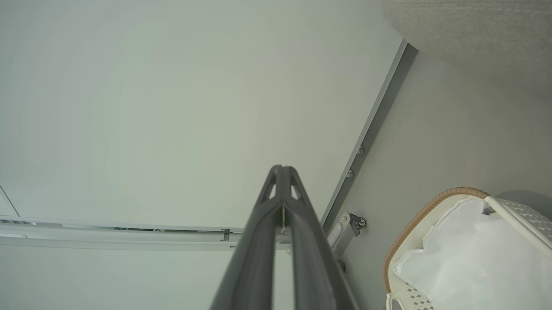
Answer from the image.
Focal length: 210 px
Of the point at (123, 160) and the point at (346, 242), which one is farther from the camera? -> point at (346, 242)
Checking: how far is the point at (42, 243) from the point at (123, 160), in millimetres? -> 367
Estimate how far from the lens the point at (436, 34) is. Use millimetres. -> 217
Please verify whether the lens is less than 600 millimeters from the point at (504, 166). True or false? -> true
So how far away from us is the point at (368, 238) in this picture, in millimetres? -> 729
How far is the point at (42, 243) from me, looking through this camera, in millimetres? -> 616
